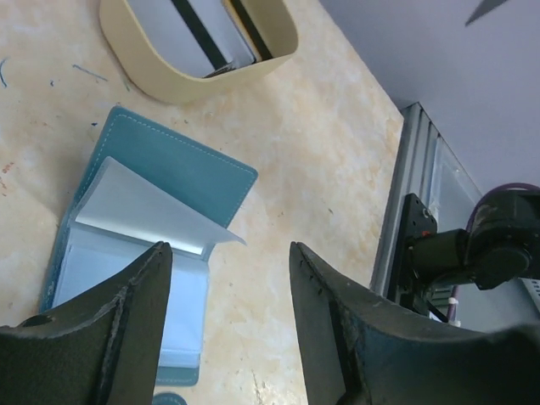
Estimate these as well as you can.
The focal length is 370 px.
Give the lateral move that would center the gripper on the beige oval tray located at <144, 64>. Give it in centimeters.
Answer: 5.8 cm to the left.
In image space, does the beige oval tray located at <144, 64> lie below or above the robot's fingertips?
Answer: Above.
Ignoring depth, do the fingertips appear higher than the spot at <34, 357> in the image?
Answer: Yes.
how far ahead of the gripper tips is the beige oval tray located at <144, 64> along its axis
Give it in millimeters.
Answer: About 153 mm.
